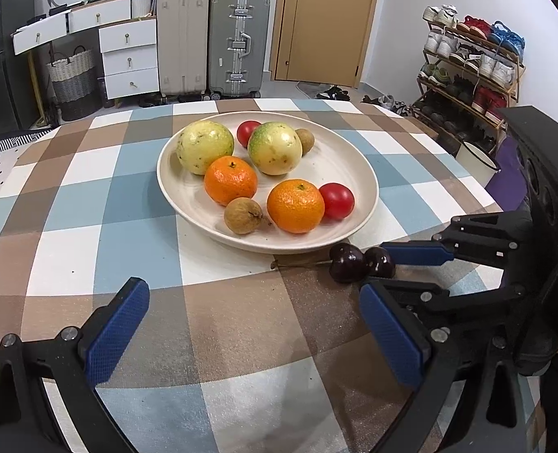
**Which is farther from the spot the photo was taken from, pixel 71,237 or pixel 170,106?**
pixel 170,106

**Report the point-to-point distance between pixel 277,339 and pixel 404,318.**
~11.0 centimeters

**How far do you reckon pixel 352,275 is from pixel 71,237?**
~25.6 centimeters

**please estimate depth for pixel 352,275**
~18.3 centimeters

**Does pixel 437,186 appear closer to the camera than pixel 149,381 in this picture?**
nope

